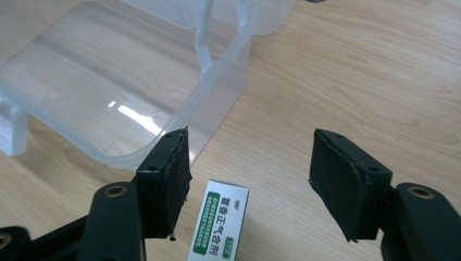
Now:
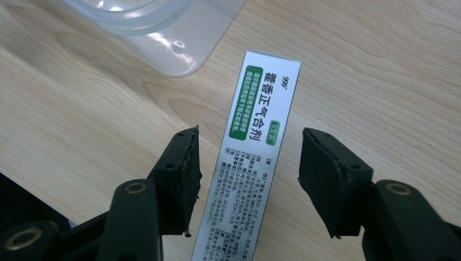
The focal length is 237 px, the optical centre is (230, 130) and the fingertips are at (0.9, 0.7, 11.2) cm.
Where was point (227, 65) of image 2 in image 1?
[206, 175]
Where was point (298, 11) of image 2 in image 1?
[262, 130]
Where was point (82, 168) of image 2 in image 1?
out of view
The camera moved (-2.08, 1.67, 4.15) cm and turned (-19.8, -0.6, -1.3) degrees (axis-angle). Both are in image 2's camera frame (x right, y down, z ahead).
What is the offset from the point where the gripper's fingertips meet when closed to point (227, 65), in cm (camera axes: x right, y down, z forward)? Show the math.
In image 1: (206, 175)
Lens distortion: small
Without the rotation = (206, 175) rotated by (19.8, 0.6, 1.3) degrees = (209, 92)
Parallax in y = 92 - 65 = 27 px
Pixels from centre = 92 - 130 = -38 px
Depth = (focal length * move down - pixels from centre * move ahead) / parallax = (237 * 1.67 - (-38) * 4.15) / 27 = (395.79 - (-157.7)) / 27 = 553.49 / 27 = 20.5 cm
Right of the camera = (x - centre x) * depth / focal length = (227 - 230) * 20.5 / 237 = -0.3 cm
Down from the camera = (y - centre y) * depth / focal length = (65 - 130) * 20.5 / 237 = -5.6 cm
From the fingertips = (right, down, depth) - fingertips = (-0.3, -5.6, 20.5) - (0.9, 0.7, 11.2) = (-1.2, -6.3, 9.3) cm
If I closed now, would that point be between the fingertips? no
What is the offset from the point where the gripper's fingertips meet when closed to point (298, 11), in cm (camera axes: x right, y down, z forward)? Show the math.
In image 1: (262, 130)
Lens distortion: small
Without the rotation = (262, 130) rotated by (19.8, 0.6, 1.3) degrees = (268, 45)
Parallax in y = 45 - 11 = 34 px
Pixels from centre = 45 - 130 = -85 px
Depth = (focal length * move down - pixels from centre * move ahead) / parallax = (237 * 1.67 - (-85) * 4.15) / 34 = (395.79 - (-352.75)) / 34 = 748.54 / 34 = 22.0 cm
Right of the camera = (x - centre x) * depth / focal length = (298 - 230) * 22.0 / 237 = 6.3 cm
Down from the camera = (y - centre y) * depth / focal length = (11 - 130) * 22.0 / 237 = -11.0 cm
From the fingertips = (right, down, depth) - fingertips = (6.3, -11.0, 22.0) - (0.9, 0.7, 11.2) = (5.4, -11.7, 10.8) cm
If I closed now, would that point be between the fingertips? no
